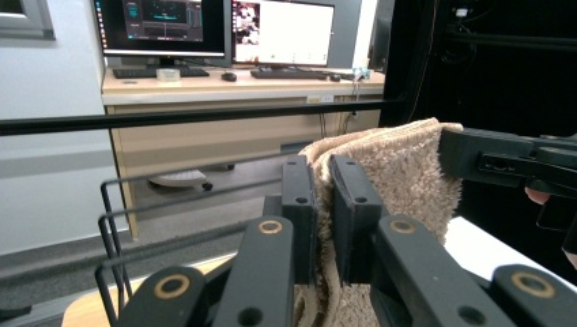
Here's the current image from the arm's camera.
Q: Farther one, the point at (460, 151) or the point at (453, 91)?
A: The point at (453, 91)
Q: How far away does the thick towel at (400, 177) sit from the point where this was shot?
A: 137 millimeters
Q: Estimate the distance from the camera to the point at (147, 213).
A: 1644 millimeters
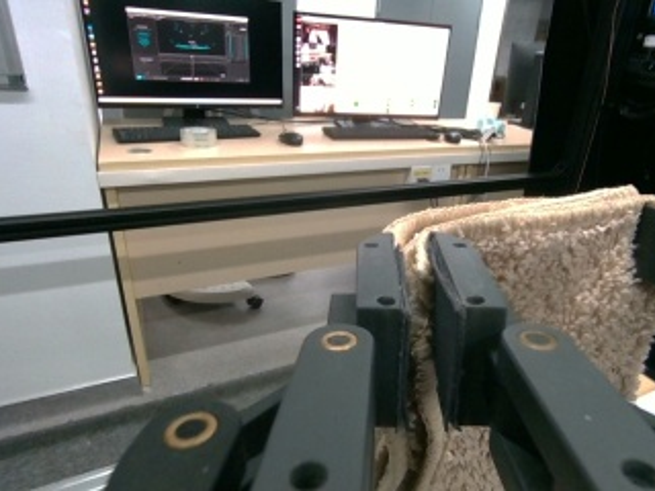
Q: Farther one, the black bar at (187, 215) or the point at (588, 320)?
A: The black bar at (187, 215)
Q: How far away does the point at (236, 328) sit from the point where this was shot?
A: 1771 millimeters
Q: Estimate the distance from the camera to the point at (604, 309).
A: 139 millimeters
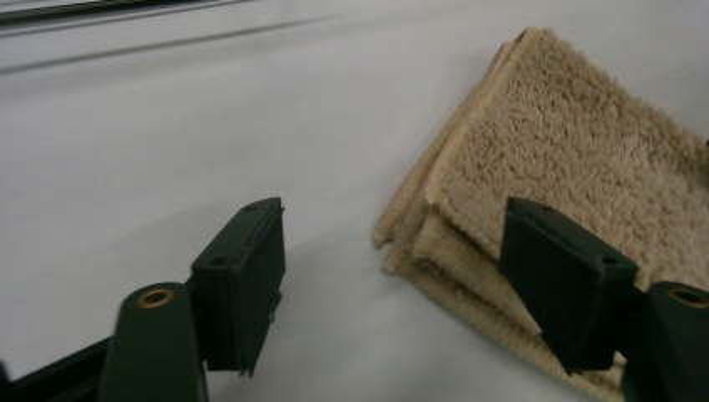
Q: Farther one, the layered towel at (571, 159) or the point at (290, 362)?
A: The layered towel at (571, 159)
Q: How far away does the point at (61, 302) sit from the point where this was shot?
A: 106 millimeters
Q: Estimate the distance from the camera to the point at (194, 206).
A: 126 millimeters
